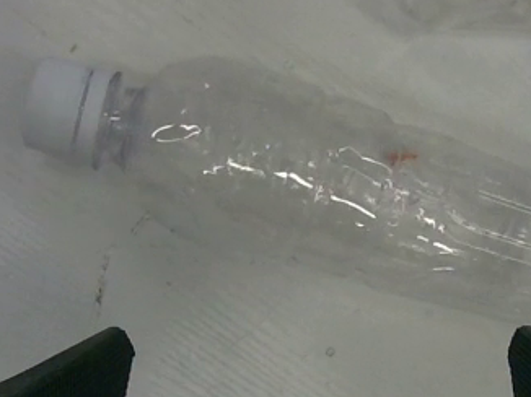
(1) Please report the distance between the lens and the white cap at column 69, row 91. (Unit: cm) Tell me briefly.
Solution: Around 19 centimetres.
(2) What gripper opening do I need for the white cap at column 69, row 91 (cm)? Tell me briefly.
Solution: About 2 centimetres across.
